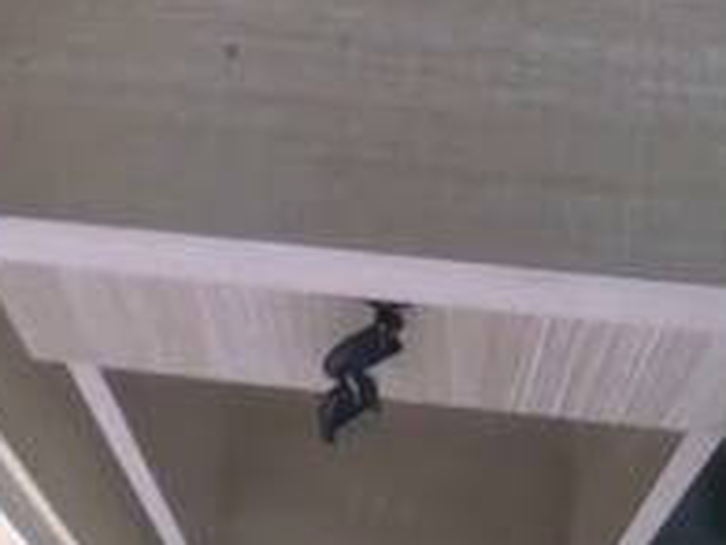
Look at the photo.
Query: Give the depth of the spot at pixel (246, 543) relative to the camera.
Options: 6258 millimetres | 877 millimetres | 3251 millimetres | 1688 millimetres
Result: 877 millimetres
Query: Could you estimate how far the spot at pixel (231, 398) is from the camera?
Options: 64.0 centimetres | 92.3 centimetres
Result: 92.3 centimetres
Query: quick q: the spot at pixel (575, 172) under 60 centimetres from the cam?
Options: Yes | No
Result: Yes
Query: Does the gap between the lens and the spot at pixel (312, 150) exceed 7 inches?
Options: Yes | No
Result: Yes
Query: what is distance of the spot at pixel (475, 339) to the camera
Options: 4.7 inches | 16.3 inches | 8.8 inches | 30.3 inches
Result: 16.3 inches
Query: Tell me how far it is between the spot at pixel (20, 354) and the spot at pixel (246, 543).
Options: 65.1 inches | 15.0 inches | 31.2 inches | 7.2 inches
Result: 15.0 inches
